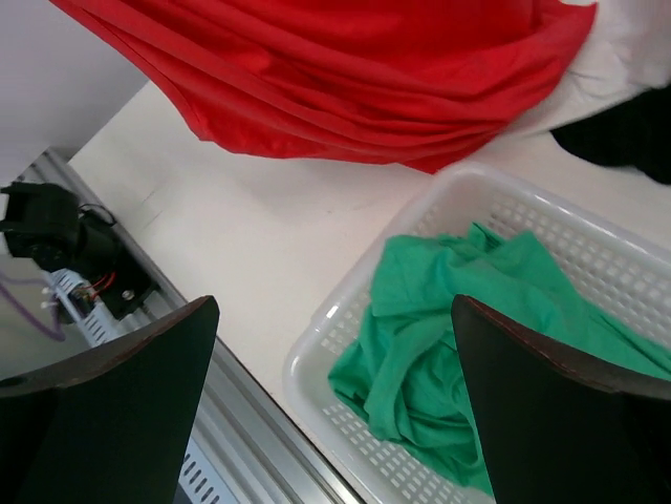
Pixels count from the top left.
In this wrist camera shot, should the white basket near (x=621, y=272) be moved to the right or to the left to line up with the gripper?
Left
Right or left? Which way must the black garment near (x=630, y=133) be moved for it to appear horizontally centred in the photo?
Left
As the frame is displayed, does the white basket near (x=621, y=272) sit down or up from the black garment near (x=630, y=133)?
Down
